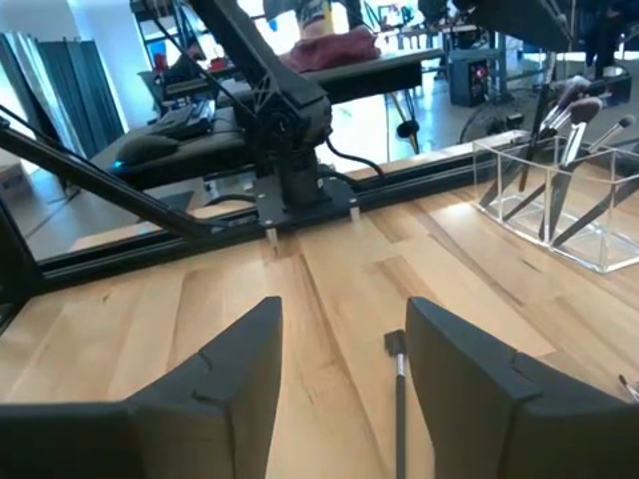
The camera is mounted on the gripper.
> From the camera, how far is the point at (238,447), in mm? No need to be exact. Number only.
62
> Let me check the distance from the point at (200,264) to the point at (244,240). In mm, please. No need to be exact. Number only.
64
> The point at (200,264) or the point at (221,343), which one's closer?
point at (221,343)
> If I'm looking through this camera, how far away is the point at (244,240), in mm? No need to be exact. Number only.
540
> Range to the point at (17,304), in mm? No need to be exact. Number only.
494
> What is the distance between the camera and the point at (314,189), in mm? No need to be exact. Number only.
544
